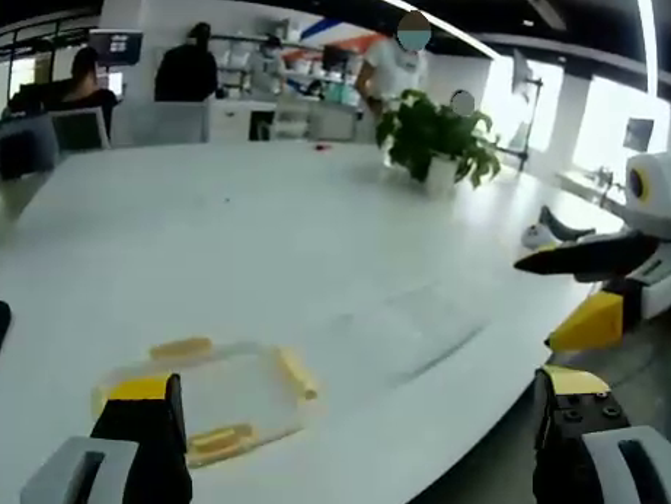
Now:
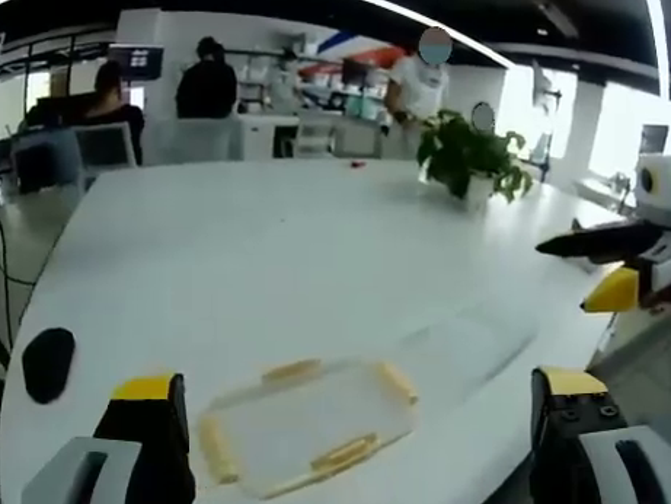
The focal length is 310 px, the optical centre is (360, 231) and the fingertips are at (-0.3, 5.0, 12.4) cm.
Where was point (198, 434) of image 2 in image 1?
[92, 404]
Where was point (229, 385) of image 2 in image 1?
[129, 358]
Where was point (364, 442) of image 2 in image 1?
[234, 433]
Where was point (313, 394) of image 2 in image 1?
[202, 374]
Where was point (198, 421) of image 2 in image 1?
[93, 391]
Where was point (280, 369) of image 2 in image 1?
[168, 345]
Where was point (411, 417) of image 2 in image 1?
[302, 413]
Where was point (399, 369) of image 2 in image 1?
[299, 358]
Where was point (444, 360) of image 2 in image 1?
[361, 351]
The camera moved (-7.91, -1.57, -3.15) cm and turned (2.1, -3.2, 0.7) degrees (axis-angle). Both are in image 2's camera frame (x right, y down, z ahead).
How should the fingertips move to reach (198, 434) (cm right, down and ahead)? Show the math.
Match in image 1: (92, 404)
Lens distortion: too large to triangulate
Depth by eye ≈ 19.6 cm
Right of the camera ≈ -13.9 cm
Down from the camera ≈ 17.5 cm
From the fingertips = (right, down, depth) − fingertips = (-13.9, 17.5, 19.6) − (-0.3, 5.0, 12.4) = (-13.6, 12.5, 7.2) cm
Would the fingertips close on that exact spot? no
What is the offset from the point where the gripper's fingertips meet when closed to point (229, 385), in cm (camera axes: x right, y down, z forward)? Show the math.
Match in image 1: (129, 358)
Lens distortion: too large to triangulate
Depth by eye ≈ 25.6 cm
Right of the camera ≈ -12.8 cm
Down from the camera ≈ 15.0 cm
From the fingertips = (right, down, depth) − fingertips = (-12.8, 15.0, 25.6) − (-0.3, 5.0, 12.4) = (-12.5, 10.0, 13.2) cm
Would the fingertips close on that exact spot? no
